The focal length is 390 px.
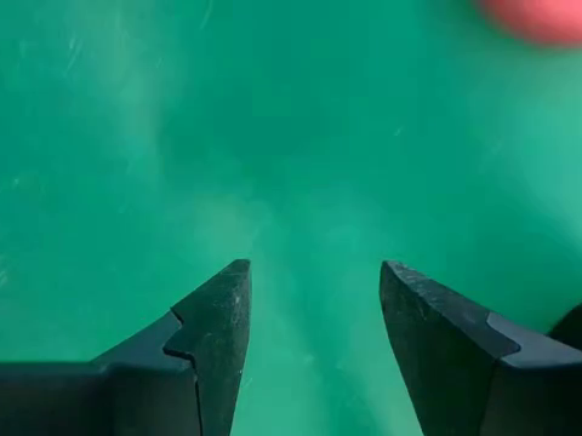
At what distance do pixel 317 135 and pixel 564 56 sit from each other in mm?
144

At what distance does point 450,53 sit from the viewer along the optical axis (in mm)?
209

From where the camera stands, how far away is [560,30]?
0.188 m

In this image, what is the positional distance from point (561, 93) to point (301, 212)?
0.536ft

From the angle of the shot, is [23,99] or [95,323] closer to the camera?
[23,99]

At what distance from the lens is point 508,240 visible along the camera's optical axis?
0.247 m

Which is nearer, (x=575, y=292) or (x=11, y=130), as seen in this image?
(x=11, y=130)

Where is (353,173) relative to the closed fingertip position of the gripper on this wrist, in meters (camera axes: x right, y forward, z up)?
(0.025, 0.113, 0.043)

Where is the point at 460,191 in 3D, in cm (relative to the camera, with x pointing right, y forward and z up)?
(10.1, 23.4, 1.6)

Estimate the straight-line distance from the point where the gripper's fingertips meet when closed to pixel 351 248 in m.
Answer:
0.130

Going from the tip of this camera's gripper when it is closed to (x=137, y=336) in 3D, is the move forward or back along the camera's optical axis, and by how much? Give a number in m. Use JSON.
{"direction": "back", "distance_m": 0.043}

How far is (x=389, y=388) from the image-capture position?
27.2 cm

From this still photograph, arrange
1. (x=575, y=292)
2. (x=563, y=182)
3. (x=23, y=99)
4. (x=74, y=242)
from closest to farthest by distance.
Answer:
1. (x=23, y=99)
2. (x=74, y=242)
3. (x=563, y=182)
4. (x=575, y=292)

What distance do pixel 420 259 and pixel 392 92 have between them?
0.102 m

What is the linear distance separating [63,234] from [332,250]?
15.1 centimetres

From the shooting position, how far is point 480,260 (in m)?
0.249

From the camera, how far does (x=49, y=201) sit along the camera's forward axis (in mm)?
208

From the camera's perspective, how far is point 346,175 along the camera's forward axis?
222 mm

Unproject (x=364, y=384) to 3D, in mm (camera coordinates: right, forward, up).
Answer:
(50, 268, -114)

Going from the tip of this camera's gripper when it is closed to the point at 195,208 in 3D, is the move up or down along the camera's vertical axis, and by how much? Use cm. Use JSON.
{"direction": "up", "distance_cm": 2.3}

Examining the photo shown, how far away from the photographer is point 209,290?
0.277ft

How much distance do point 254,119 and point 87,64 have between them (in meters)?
0.085

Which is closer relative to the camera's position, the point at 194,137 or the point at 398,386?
the point at 194,137

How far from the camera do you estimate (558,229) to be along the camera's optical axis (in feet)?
0.817

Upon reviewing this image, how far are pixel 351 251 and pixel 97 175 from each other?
0.485 ft

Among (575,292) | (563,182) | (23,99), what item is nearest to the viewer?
(23,99)

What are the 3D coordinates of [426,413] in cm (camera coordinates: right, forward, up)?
(2.9, 8.3, -4.2)
